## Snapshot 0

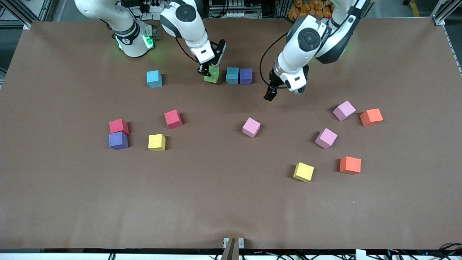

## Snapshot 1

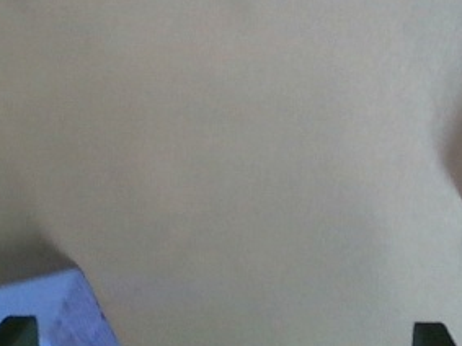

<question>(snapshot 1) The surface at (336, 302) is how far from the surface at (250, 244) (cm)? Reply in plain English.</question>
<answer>Estimated: 5.8cm.</answer>
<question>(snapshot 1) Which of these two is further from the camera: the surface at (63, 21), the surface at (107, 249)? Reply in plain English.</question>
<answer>The surface at (107, 249) lies farther out.</answer>
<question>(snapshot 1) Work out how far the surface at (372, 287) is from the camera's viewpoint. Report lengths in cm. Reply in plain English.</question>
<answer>Roughly 34.0cm from the viewpoint.</answer>
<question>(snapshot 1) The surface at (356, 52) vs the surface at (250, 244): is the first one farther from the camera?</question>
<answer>no</answer>
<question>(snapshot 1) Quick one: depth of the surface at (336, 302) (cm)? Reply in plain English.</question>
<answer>Estimated at 34.6cm.</answer>
